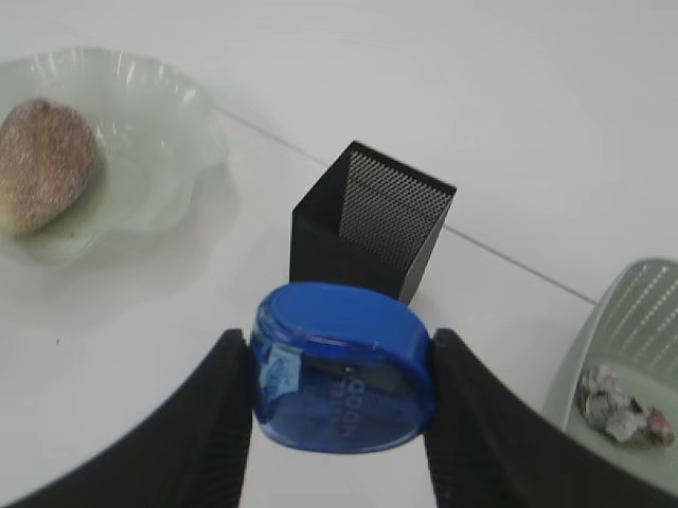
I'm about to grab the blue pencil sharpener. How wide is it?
I'd say 34 mm.
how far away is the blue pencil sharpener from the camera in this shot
Around 107 mm.
